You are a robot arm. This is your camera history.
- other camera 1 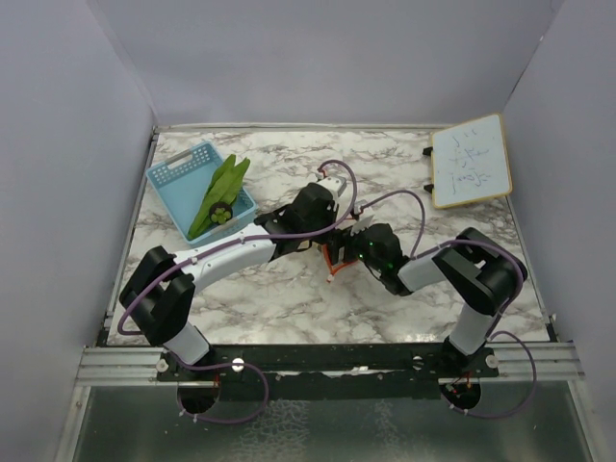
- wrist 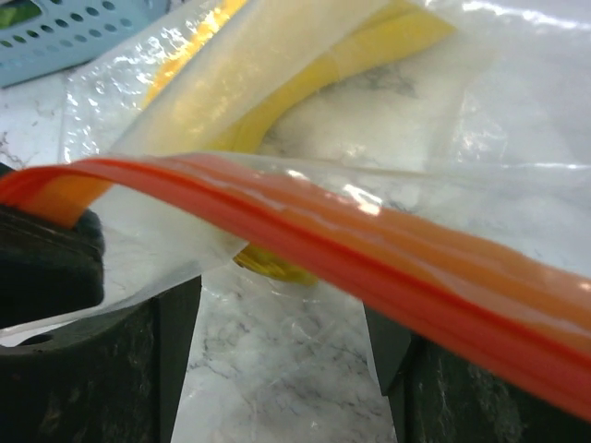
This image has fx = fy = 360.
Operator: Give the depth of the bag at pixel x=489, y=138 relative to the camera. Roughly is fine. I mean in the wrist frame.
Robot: around 7 inches
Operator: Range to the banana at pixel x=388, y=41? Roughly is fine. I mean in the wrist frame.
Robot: around 8 inches
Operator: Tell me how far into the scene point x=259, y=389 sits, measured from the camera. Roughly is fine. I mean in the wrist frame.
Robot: around 7 inches
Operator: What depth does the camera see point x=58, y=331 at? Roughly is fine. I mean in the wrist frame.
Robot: around 3 inches
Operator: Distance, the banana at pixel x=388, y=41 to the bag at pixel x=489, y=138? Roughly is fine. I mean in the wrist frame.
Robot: around 3 inches
